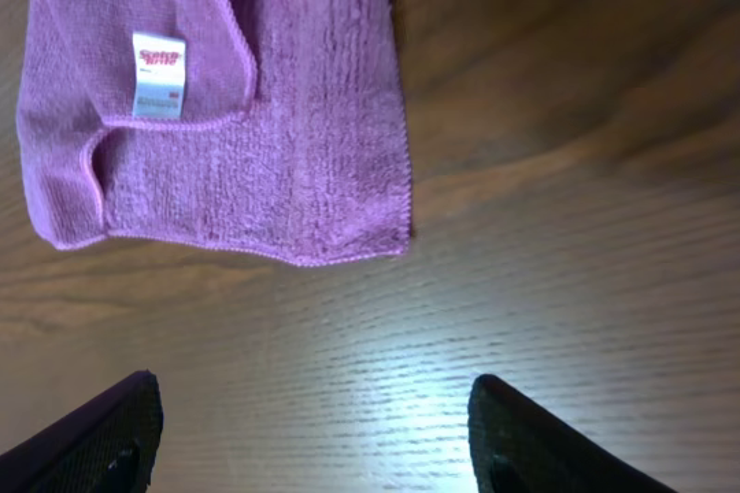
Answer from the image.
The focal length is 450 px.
[request] Is the white tag at pixel (161,76) to the gripper's left or to its right?
[reply] From what I can see, left.
[request] Tell me the sideways offset of the cloth at pixel (267,177) relative to the end effector. (Unit: mm)
[reply] For the cloth at pixel (267,177): 20 millimetres left.
[request] Give the along-axis distance from the fingertip plane to the white tag at pixel (161,76). (Unit: mm)
[reply] Something like 130 millimetres.
[request] how far away is the cloth at pixel (267,177) from the camera in this shot
(Unit: mm)
[reply] Somewhere near 196 millimetres.
